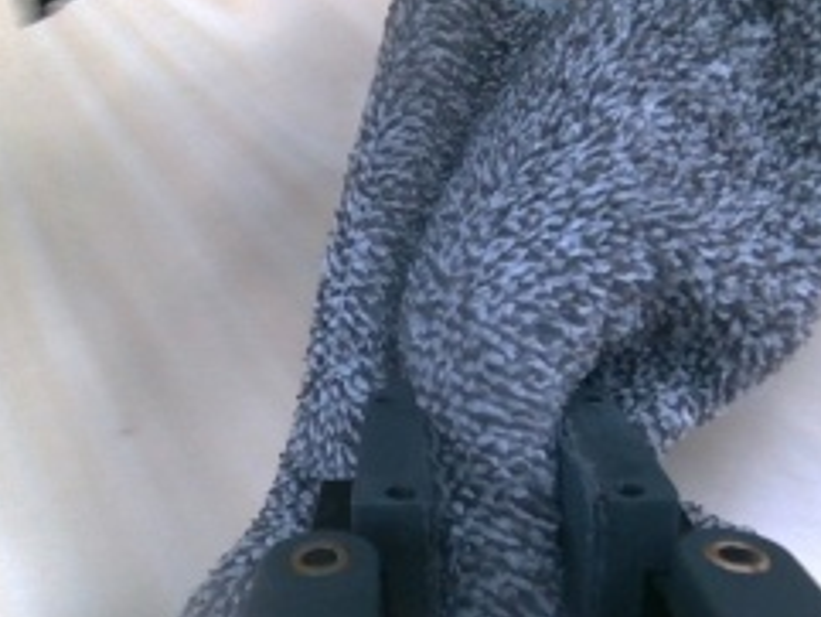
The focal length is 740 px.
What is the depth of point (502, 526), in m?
0.089
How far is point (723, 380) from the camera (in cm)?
10.0
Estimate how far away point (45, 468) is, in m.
0.178
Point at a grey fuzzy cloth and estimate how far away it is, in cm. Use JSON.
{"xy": [618, 161], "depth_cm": 9.3}
